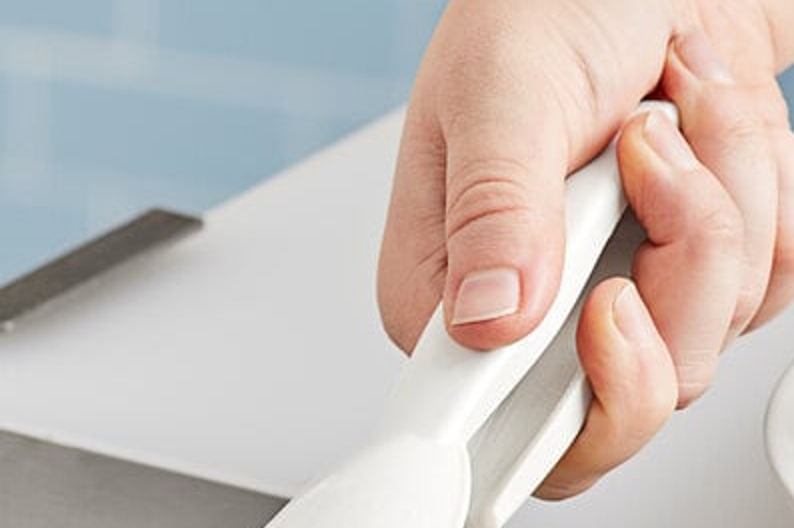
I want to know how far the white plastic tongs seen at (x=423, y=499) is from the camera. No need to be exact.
About 68cm.
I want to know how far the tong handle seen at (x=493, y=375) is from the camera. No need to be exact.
About 72cm.
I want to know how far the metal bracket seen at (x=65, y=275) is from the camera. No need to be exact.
About 103cm.
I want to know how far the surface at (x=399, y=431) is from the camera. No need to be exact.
About 70cm.
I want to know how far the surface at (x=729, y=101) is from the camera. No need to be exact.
About 87cm.
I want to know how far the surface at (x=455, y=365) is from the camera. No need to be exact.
About 72cm.
